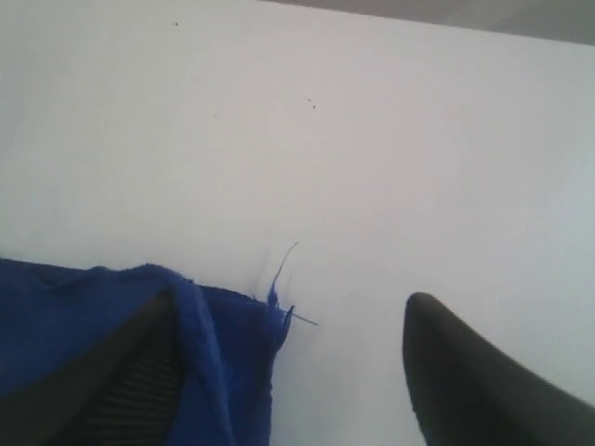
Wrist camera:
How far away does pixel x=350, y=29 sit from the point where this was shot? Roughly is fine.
33 cm
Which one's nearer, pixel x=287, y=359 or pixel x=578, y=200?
pixel x=287, y=359
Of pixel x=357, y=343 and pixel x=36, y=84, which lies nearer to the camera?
pixel x=357, y=343
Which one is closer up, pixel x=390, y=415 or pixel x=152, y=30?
pixel x=390, y=415
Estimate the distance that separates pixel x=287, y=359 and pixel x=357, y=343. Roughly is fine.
3 cm
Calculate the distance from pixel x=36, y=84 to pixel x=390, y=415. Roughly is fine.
29 cm
